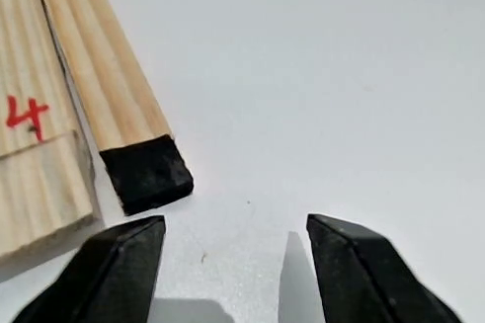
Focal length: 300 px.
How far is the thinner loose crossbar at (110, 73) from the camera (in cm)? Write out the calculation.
Physical span: about 2.8 cm
Endpoints: (77, 88), (137, 63)
Apparent span = sqrt((137 - 77)^2 + (88 - 63)^2) = 65 px
Distance from the camera = focal length * physical span / apparent span = 300 * 2.8 / 65 = 12.9 cm
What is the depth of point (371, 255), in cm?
6.7
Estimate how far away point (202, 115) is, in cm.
14.1
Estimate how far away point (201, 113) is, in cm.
14.1
